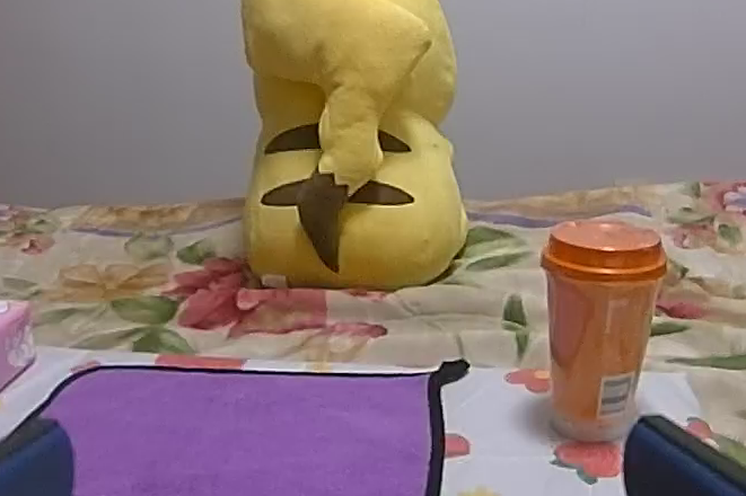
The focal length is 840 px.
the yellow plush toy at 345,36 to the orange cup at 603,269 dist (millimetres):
405
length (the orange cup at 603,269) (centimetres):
14.4
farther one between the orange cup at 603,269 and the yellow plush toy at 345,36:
yellow plush toy
